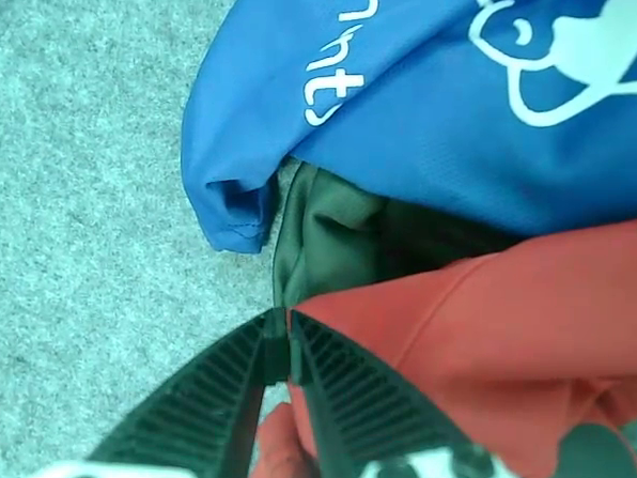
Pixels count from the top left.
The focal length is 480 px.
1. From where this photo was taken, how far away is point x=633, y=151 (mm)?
around 113 millimetres
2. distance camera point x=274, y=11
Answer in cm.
around 16.5 centimetres
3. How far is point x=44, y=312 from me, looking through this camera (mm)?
around 232 millimetres
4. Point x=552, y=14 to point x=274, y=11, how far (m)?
around 0.087 metres
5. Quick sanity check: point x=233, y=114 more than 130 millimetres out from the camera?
yes
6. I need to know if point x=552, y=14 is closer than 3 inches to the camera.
no
